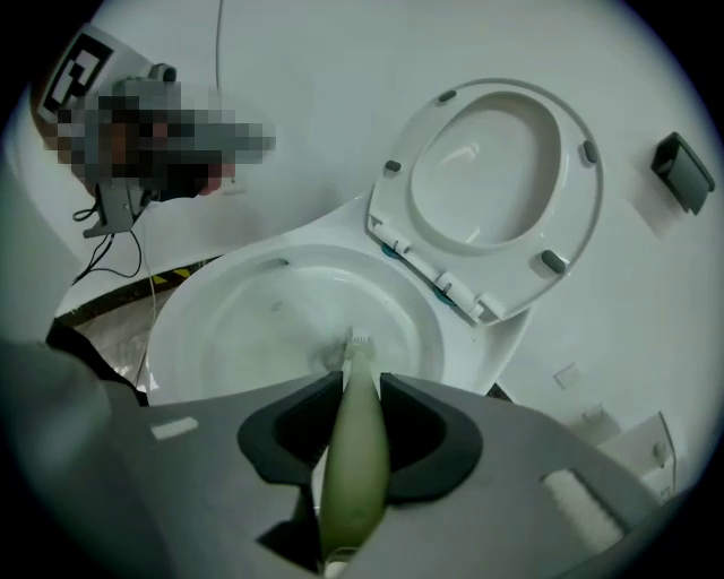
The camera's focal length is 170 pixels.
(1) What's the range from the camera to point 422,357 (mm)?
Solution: 259
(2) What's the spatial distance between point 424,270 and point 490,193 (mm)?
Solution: 173
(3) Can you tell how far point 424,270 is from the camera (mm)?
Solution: 295
